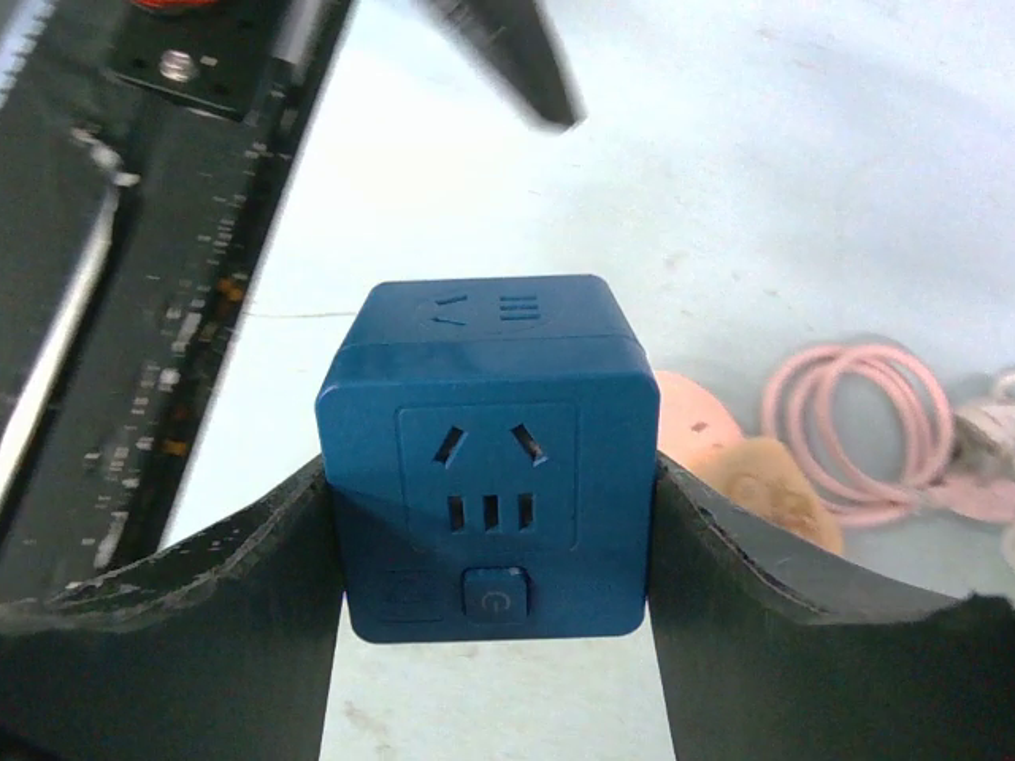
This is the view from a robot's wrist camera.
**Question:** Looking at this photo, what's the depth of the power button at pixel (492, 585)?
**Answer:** Looks like 128mm.

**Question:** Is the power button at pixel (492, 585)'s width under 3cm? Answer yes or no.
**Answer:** yes

